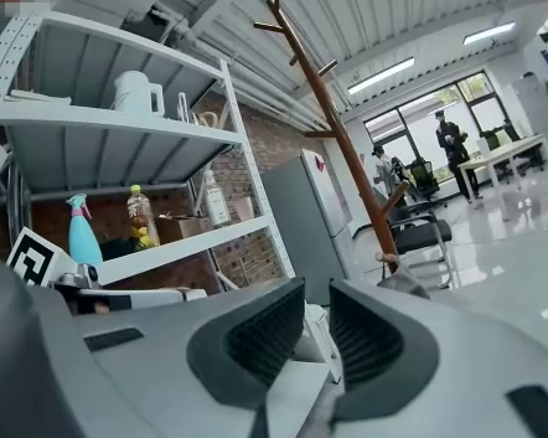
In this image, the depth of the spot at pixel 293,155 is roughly two hundred eighty-two centimetres.
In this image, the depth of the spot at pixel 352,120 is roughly three hundred eighty-four centimetres.
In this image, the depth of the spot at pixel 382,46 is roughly one hundred seventy centimetres.
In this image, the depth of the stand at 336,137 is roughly thirty-nine centimetres.
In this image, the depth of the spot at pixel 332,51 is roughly one hundred eighty-eight centimetres.
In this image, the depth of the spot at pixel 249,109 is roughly two hundred twenty-three centimetres.
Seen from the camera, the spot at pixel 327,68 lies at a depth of thirty-nine centimetres.
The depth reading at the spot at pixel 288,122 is three hundred one centimetres.
